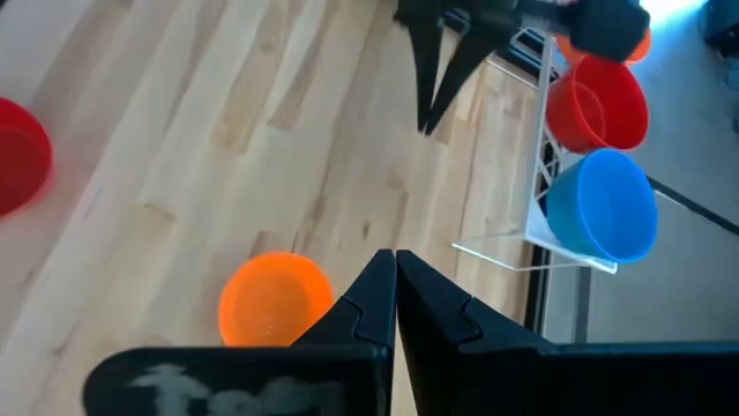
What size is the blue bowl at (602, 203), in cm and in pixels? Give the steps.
Real size: about 12.0 cm
Opposite edges: (574, 165), (637, 261)
Apparent size = sqrt((637 - 574)^2 + (261 - 165)^2) = 115 px
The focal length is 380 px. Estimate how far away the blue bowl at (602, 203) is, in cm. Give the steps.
Depth = focal length * real size / apparent size = 380 * 12.0 / 115 = 39.7 cm
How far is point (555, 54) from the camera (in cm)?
47.9
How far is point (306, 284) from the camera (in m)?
0.433
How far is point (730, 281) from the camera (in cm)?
226.7
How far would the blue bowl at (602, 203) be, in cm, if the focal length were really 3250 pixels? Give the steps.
Depth = focal length * real size / apparent size = 3250 * 12.0 / 115 = 339.1 cm
